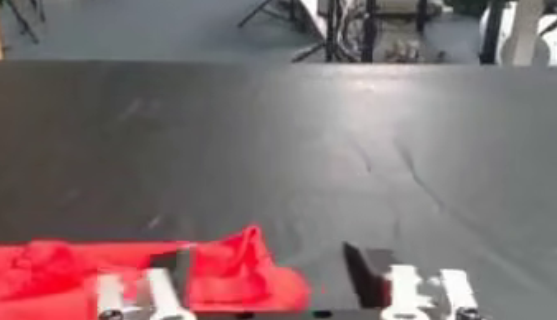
* **far object the spot at column 343, row 32 vs the spot at column 203, row 137:** the spot at column 343, row 32
* **far object the spot at column 381, row 145 vs the spot at column 490, row 48:** the spot at column 490, row 48
* **far object the spot at column 447, row 119 vs the spot at column 196, row 20:** the spot at column 196, row 20
* **the spot at column 307, row 261 observed depth:** 11.2 inches
* **line length the spot at column 196, row 20 to the spot at column 447, row 119:** 127.3 inches
